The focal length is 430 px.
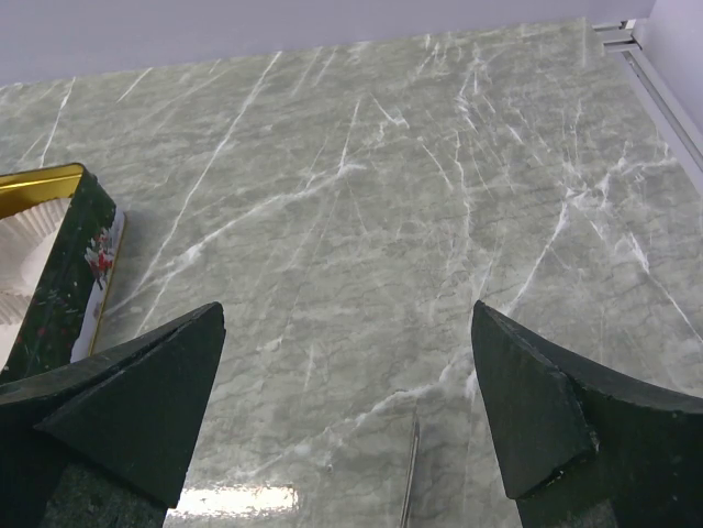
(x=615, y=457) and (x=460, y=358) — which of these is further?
(x=460, y=358)

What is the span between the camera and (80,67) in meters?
0.49

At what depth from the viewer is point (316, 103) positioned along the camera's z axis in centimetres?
41.0

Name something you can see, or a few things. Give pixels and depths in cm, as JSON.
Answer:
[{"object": "tin", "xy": [60, 275], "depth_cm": 26.3}]

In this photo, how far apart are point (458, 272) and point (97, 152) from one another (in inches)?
13.89

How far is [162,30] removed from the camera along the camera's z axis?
1.495 feet

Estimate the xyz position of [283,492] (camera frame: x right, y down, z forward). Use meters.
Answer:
(-0.039, 0.119, 0.221)

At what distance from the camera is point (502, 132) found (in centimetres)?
36.0

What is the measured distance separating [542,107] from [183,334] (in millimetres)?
362

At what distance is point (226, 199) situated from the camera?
1.145 feet

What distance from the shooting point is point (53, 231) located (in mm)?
313

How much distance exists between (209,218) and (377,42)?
27.3 cm

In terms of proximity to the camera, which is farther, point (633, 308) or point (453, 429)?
point (633, 308)

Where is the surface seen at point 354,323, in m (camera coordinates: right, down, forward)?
(-0.004, 0.039, 0.273)

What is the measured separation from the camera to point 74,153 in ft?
1.34

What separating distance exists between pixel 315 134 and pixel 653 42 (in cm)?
35.9

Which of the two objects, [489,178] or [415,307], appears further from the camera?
[489,178]

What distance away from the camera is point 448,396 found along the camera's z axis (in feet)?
0.79
